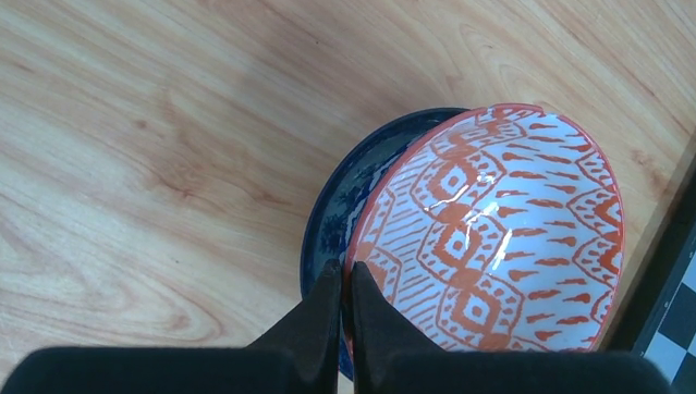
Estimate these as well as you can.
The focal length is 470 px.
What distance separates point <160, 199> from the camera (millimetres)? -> The distance from the camera to point <160, 199> is 199 mm.
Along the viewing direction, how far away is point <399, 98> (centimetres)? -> The depth of point <399, 98> is 23.3 cm.
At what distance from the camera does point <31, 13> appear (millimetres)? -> From where the picture was taken, point <31, 13> is about 176 mm away.
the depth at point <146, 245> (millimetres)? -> The depth of point <146, 245> is 198 mm.
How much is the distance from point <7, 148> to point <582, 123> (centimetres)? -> The 3D distance between point <7, 148> and point <582, 123> comes to 28.6 cm.
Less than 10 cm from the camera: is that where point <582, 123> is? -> no
